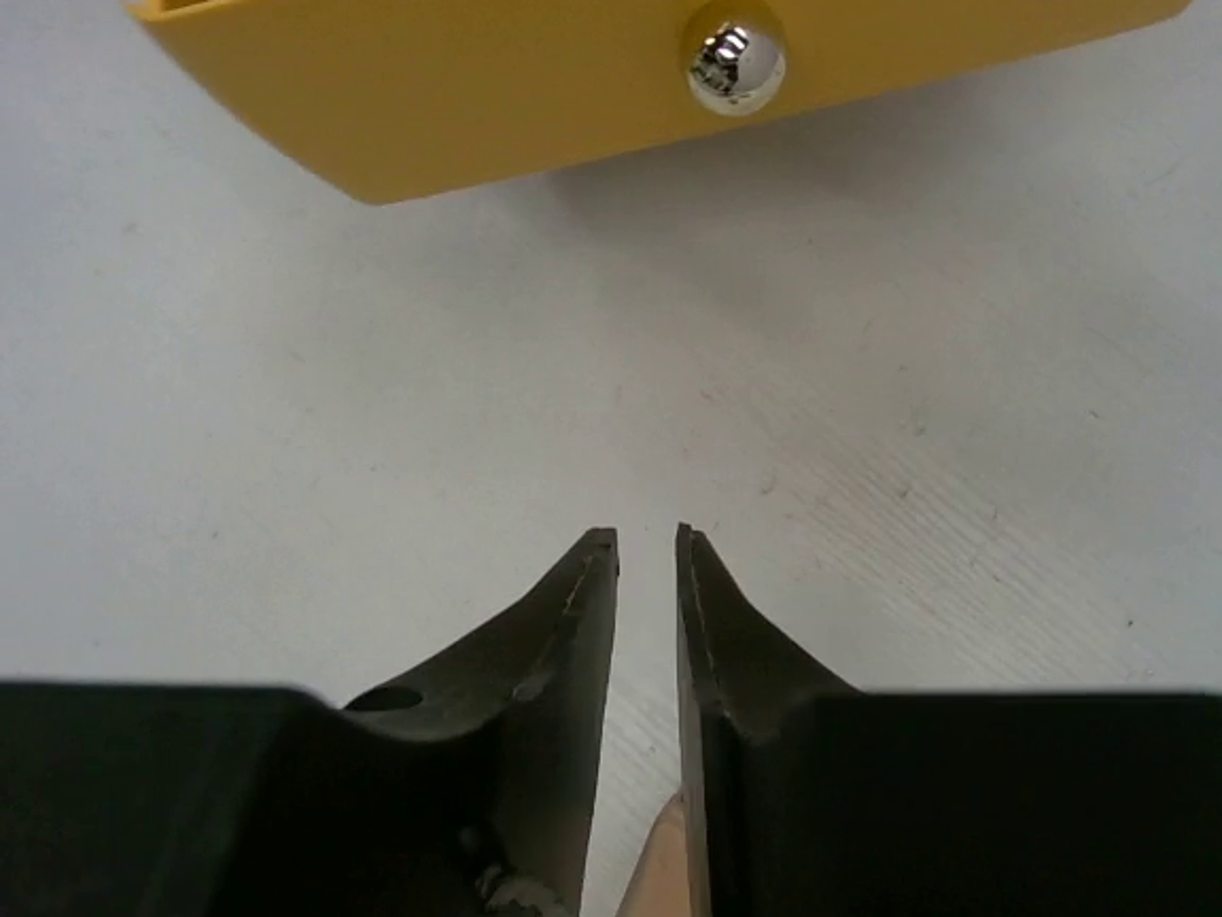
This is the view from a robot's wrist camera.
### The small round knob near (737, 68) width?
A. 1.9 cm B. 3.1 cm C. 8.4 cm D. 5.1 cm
A. 1.9 cm

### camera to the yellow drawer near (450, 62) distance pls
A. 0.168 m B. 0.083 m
A. 0.168 m

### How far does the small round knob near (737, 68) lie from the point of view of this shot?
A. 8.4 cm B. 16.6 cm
B. 16.6 cm

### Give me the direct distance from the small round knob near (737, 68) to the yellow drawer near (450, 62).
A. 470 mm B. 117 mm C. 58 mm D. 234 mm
C. 58 mm

